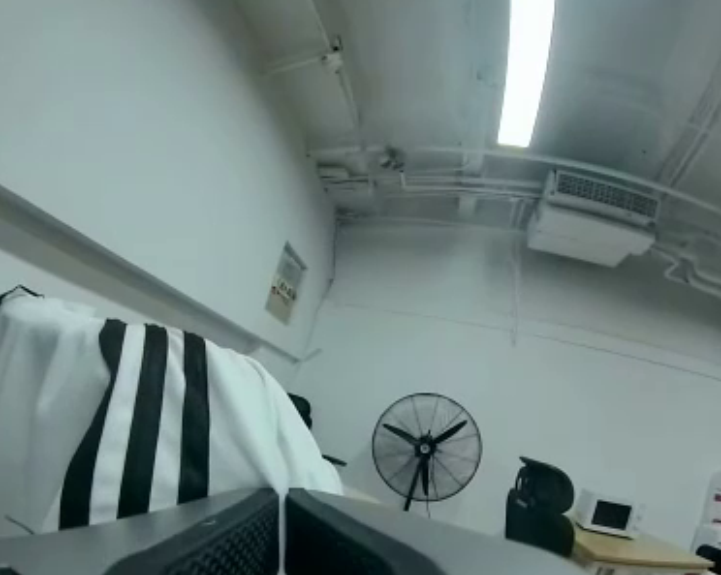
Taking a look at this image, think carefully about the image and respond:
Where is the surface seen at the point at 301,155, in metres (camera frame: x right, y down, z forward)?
(-0.438, -1.076, 2.321)

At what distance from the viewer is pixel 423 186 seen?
2.67 m

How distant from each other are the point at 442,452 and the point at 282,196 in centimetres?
217.8

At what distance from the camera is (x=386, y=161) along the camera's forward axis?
2.14 meters

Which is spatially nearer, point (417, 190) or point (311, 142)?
point (311, 142)

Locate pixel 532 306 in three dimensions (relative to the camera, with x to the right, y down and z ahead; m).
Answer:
(1.534, 0.127, 2.574)

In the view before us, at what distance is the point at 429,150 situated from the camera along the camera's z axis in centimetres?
217.0

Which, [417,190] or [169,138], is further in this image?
[417,190]

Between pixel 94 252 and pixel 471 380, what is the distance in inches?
105.26

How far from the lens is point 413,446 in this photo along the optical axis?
1.98m

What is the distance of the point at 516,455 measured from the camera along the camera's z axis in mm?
2068

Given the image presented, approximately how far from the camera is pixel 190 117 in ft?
4.01

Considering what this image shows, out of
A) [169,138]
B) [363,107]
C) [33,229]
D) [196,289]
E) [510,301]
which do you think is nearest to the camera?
[33,229]

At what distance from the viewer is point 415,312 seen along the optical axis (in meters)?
2.72

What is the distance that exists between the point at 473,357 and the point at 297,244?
1.74 metres

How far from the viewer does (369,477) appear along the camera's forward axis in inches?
84.14

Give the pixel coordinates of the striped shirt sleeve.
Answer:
(126, 424)

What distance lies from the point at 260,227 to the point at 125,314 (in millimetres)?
1031
